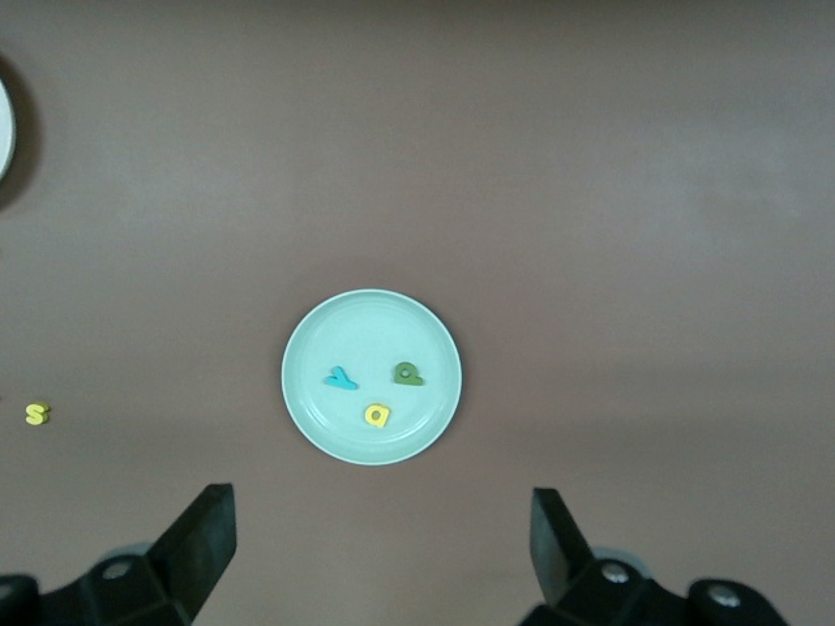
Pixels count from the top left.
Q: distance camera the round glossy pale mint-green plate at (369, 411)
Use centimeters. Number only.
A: 57.7
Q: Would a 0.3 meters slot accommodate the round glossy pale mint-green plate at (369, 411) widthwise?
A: Yes
